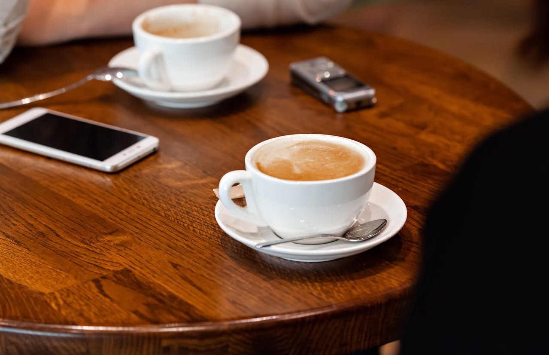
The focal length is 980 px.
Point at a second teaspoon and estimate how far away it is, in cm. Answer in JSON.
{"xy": [348, 236], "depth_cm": 72.5}
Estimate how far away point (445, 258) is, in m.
0.463
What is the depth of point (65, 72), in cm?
109.2
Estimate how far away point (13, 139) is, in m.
0.898
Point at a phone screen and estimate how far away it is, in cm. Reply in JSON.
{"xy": [75, 136], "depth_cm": 90.6}
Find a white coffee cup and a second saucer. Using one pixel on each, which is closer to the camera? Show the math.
White coffee cup: at (301, 195), depth ≈ 68.8 cm
Second saucer: at (225, 90), depth ≈ 98.4 cm
Compare the depths: 68.8 < 98.4
Answer: white coffee cup
